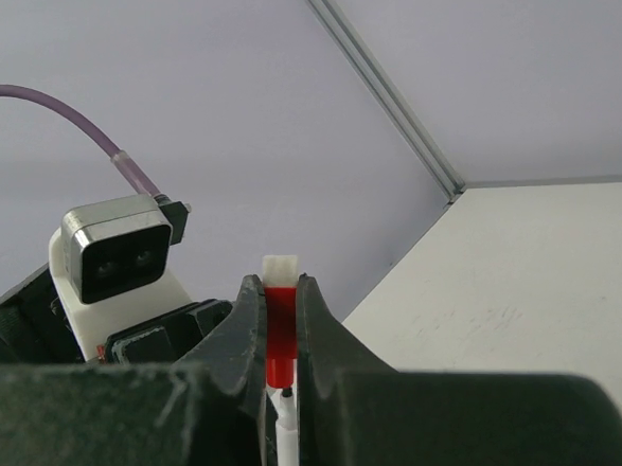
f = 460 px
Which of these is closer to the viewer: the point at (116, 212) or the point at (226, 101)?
The point at (116, 212) is closer.

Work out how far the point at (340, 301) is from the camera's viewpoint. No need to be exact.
Maybe 824 mm.

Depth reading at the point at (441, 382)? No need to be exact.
The depth is 35 mm.

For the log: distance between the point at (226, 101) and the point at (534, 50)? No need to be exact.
Estimated: 437 mm.

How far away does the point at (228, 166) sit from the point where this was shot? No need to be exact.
Close to 734 mm.

